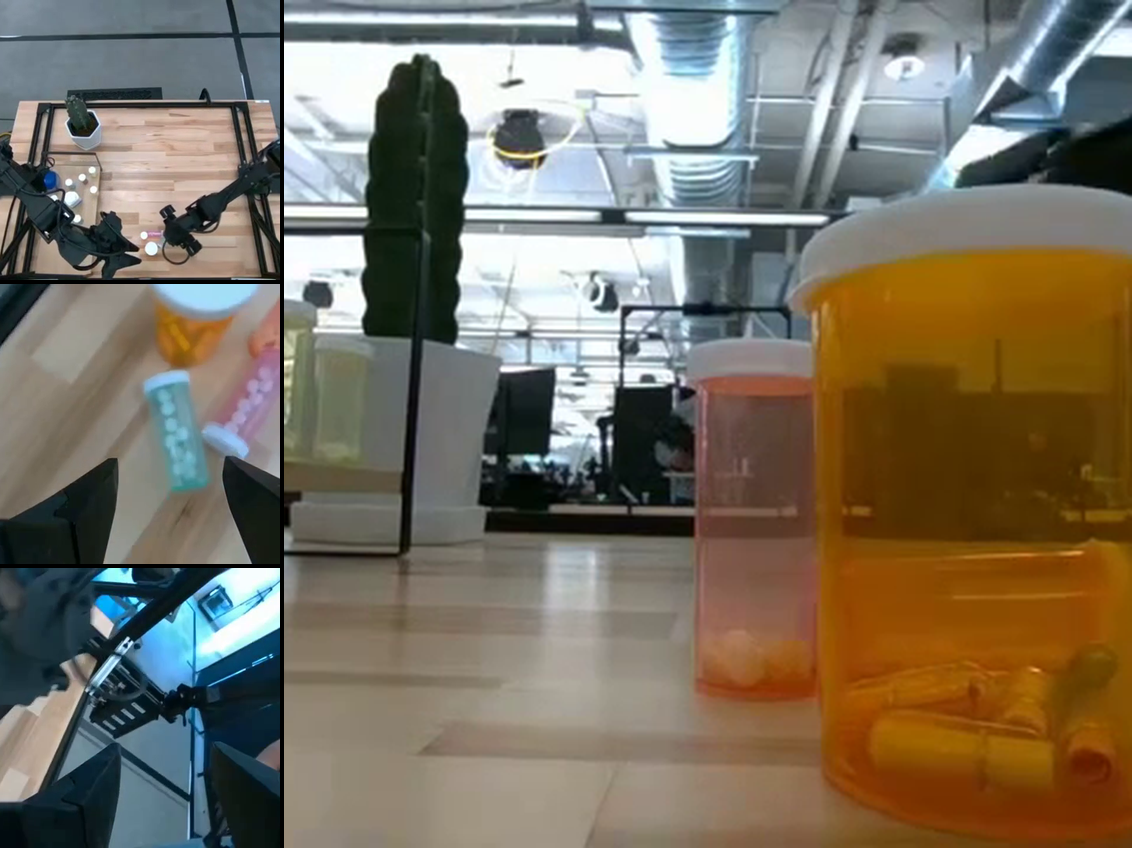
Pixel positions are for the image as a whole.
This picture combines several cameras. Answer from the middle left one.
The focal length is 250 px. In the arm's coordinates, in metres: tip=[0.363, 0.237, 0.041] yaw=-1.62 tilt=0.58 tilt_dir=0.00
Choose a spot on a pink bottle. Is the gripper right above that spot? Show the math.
Pink bottle: at (250, 400)
Going straight down, the gripper lands at: (169, 470)
Offset right in the picture: about 0.046 m
Offset up in the picture: about 0.039 m
Picture right, in the arm's axes = (cos(yaw), sin(yaw)) = (cos(-1.62), sin(-1.62)) = (-0.049, -0.999)
Picture up, in the arm's axes = (-sin(yaw), cos(yaw)) = (0.999, -0.049)
Move = offset right * picture right + offset up * picture up = 0.046 * (-0.049, -0.999) + 0.039 * (0.999, -0.049) = (0.037, -0.048) m
Goal = tip + move = (0.363, 0.237) + (0.037, -0.048) = (0.400, 0.189) m
Length of the move = sqrt(0.037^2 + (-0.048)^2) = 0.061 m
Lined up (within 0.02 m)? 0.061 >= 0.02, so no
